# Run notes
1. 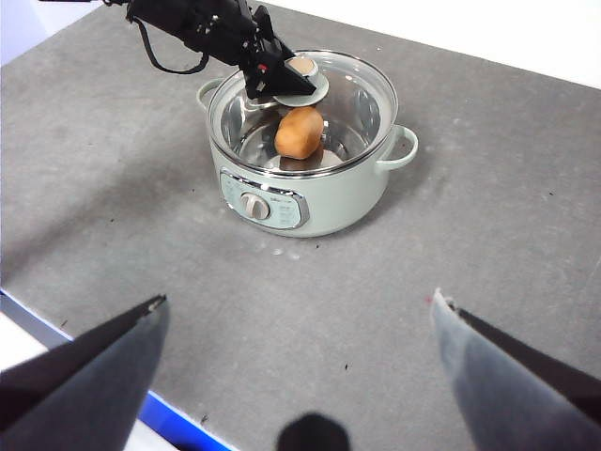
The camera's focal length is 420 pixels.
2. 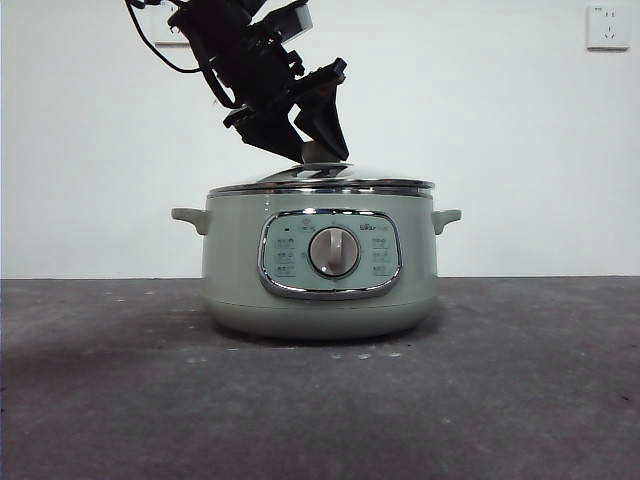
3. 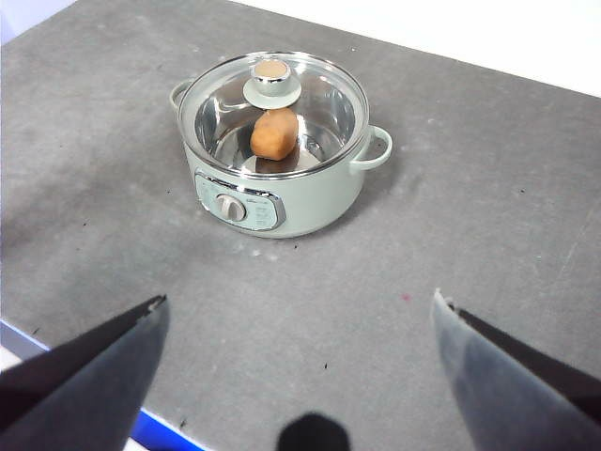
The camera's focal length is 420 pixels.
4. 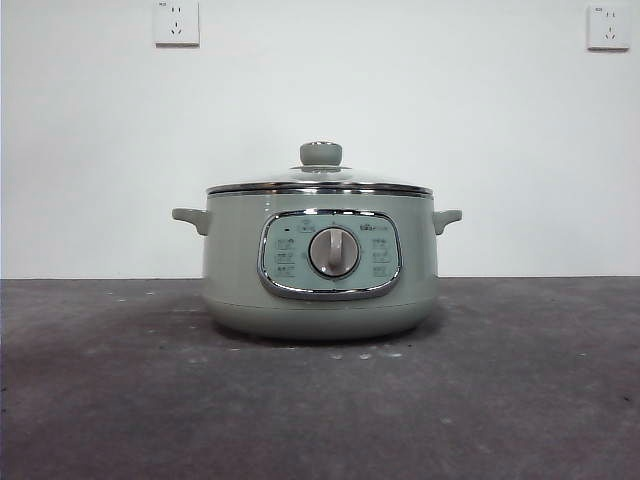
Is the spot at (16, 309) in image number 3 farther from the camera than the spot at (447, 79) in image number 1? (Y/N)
N
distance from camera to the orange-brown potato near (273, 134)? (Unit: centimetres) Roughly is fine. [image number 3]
approx. 56 centimetres
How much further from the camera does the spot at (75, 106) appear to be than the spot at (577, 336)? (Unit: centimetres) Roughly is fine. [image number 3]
approx. 24 centimetres
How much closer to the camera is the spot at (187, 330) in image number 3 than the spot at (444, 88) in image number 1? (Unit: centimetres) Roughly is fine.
25 centimetres
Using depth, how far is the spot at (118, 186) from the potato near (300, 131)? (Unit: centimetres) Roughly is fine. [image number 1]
approx. 30 centimetres
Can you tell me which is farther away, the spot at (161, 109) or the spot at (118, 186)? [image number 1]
the spot at (161, 109)
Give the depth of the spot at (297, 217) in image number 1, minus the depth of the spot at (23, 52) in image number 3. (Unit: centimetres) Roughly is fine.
-32 centimetres
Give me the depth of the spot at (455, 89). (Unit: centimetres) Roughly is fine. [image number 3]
approx. 76 centimetres
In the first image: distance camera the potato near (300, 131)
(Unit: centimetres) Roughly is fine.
approx. 56 centimetres
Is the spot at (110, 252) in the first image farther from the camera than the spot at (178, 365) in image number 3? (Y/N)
Y
